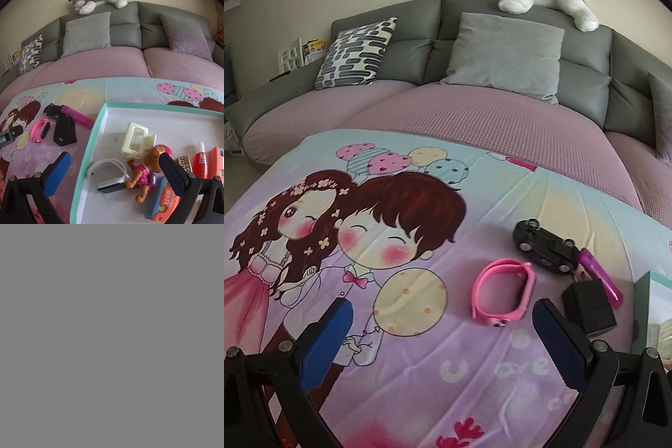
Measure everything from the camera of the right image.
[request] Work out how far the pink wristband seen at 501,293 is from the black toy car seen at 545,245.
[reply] 6.1 centimeters
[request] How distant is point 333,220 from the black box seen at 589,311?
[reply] 27.5 centimeters
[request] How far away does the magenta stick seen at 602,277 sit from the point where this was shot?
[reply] 17.0 centimeters
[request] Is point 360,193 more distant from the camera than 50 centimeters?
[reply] No
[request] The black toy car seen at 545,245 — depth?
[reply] 18.9 centimeters
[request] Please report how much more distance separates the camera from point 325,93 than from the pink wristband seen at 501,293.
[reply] 52.1 centimeters
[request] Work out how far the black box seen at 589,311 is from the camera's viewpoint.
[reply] 14.4 centimeters
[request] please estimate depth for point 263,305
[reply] 15.2 centimeters
